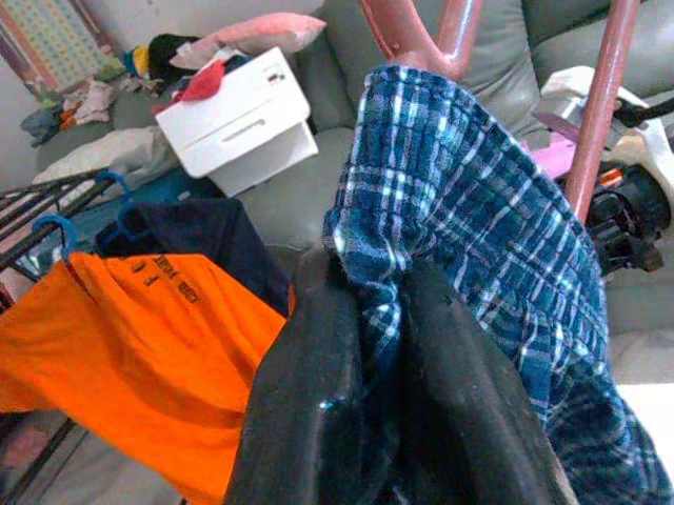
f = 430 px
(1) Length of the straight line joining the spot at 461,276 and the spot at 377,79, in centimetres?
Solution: ~5.3 cm
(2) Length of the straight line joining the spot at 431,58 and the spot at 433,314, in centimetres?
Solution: ~5.5 cm
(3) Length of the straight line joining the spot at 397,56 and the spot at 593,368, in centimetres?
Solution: ~9.0 cm
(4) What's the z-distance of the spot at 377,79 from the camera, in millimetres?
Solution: 82 mm, roughly.
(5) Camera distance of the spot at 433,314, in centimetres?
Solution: Approximately 6.8 cm.
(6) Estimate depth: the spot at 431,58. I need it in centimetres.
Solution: The camera is 8.9 cm from the spot at 431,58.
